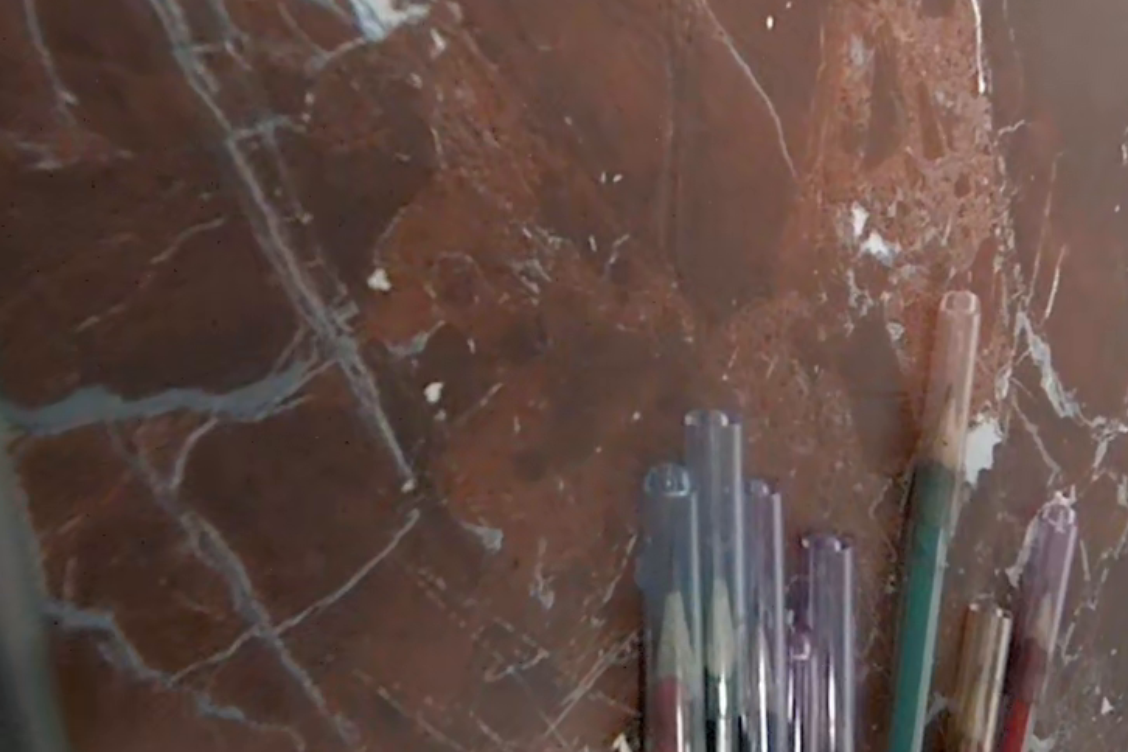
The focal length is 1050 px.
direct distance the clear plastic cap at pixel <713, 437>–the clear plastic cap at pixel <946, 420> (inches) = 3.0
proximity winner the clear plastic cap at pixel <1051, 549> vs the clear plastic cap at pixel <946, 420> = clear plastic cap at pixel <946, 420>
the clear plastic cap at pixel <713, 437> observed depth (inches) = 6.5
